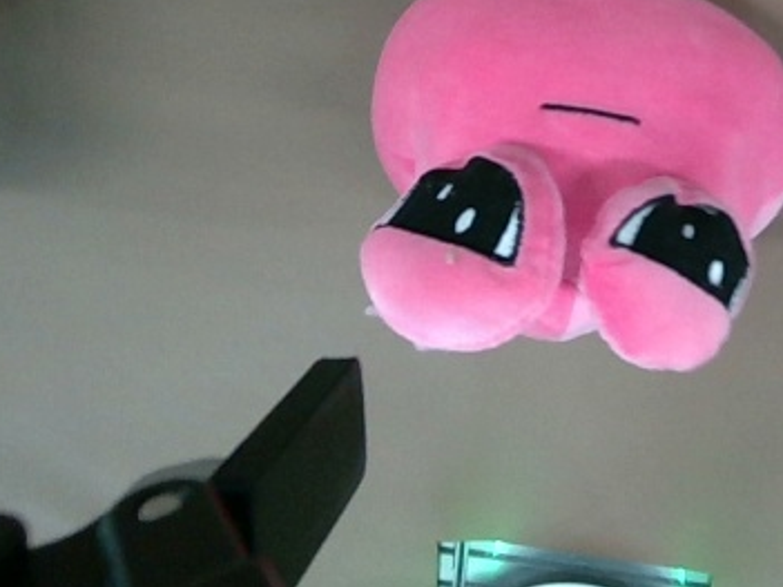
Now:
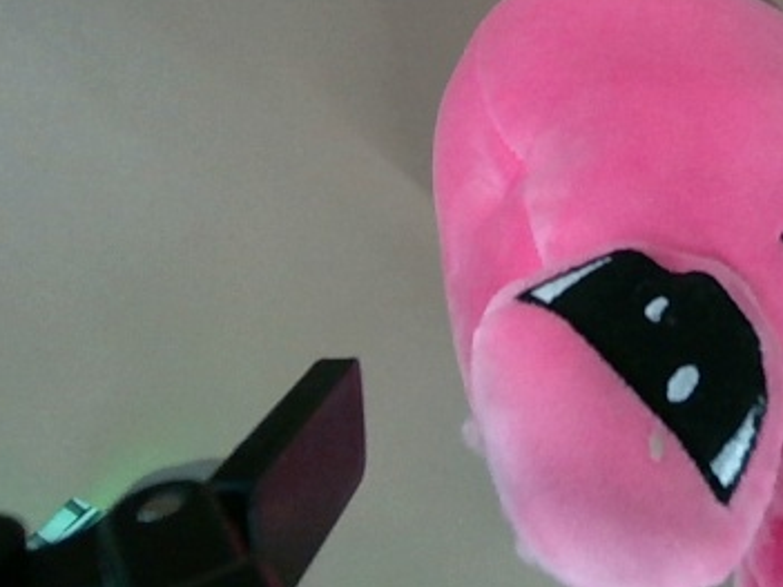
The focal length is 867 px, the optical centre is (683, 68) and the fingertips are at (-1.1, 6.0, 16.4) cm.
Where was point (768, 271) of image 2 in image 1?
[539, 131]
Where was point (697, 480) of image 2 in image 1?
[484, 262]
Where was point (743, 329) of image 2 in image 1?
[500, 171]
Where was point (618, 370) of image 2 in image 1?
[423, 233]
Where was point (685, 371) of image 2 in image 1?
[466, 213]
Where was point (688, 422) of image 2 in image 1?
[472, 237]
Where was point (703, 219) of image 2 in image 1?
[487, 126]
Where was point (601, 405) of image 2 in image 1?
[415, 254]
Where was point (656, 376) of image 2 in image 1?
[448, 224]
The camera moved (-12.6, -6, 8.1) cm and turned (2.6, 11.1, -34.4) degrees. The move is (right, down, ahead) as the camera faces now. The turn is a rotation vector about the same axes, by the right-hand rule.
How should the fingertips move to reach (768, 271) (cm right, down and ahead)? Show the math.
Match in image 1: (539, 131)
Lens distortion: small
With the camera's turn undone = (539, 131) rotated by (-2.6, -11.1, 34.4) degrees = (345, 24)
Disparity in x = 345 - 768 = -423 px
Pixels from centre = 345 - 683 = -338 px
Depth = (focal length · move right - pixels from centre · move ahead) / disparity = (867 · (-12.6) - (-338) · 8.1) / (-423) = (-10924.2 - (-2737.8)) / (-423) = -8186.4 / (-423) = 19.4 cm
Right of the camera = (x - centre x) · depth / focal length = (768 - 683) · 19.4 / 867 = 1.9 cm
Down from the camera = (y - centre y) · depth / focal length = (271 - 68) · 19.4 / 867 = 4.5 cm
Offset = (right, down, depth) - fingertips = (1.9, 4.5, 19.4) - (-1.1, 6.0, 16.4) = (3.0, -1.5, 3.0) cm
Between the fingers? no
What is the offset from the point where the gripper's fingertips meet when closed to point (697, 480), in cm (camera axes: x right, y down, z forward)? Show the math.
Match in image 1: (484, 262)
Lens distortion: small
With the camera's turn undone = (484, 262) rotated by (-2.6, -11.1, 34.4) degrees = (208, 107)
Disparity in x = 208 - 697 = -489 px
Pixels from centre = 208 - 683 = -475 px
Depth = (focal length · move right - pixels from centre · move ahead) / disparity = (867 · (-12.6) - (-475) · 8.1) / (-489) = (-10924.2 - (-3847.5)) / (-489) = -7076.7 / (-489) = 14.5 cm
Right of the camera = (x - centre x) · depth / focal length = (697 - 683) · 14.5 / 867 = 0.2 cm
Down from the camera = (y - centre y) · depth / focal length = (480 - 68) · 14.5 / 867 = 6.9 cm
Offset = (right, down, depth) - fingertips = (0.2, 6.9, 14.5) - (-1.1, 6.0, 16.4) = (1.3, 0.9, -1.9) cm
Between the fingers? yes
